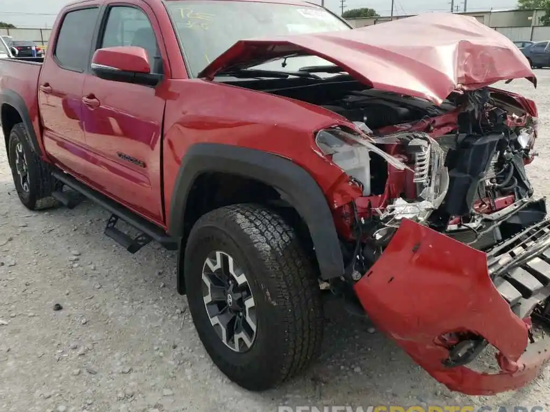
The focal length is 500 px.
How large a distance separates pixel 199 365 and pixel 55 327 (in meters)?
1.00

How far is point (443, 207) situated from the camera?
2448mm

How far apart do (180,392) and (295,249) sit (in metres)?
0.97

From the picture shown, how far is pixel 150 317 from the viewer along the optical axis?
10.4ft

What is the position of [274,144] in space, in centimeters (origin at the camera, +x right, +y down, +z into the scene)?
(0, -26, 215)

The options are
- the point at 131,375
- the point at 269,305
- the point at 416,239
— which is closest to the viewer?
the point at 416,239

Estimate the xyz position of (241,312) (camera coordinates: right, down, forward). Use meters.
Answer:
(-0.16, 0.52, 2.48)

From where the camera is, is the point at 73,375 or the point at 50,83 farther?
the point at 50,83

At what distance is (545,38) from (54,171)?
1690 inches

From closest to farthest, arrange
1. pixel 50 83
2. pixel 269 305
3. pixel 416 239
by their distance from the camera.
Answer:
pixel 416 239
pixel 269 305
pixel 50 83

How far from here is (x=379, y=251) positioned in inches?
80.5

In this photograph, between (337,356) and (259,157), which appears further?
(337,356)

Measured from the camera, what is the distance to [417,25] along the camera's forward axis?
106 inches

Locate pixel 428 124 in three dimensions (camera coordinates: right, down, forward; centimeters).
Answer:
(78, -42, 253)

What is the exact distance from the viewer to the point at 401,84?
79.1 inches

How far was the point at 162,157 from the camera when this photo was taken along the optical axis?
277 centimetres

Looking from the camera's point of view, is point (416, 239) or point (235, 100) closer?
point (416, 239)

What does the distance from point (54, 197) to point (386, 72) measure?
11.8 feet

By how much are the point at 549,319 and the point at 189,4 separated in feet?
9.05

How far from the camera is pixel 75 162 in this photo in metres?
3.98

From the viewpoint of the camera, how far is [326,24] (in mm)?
3779

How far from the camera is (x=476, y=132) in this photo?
8.85 ft

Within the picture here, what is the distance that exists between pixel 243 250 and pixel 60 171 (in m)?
2.99
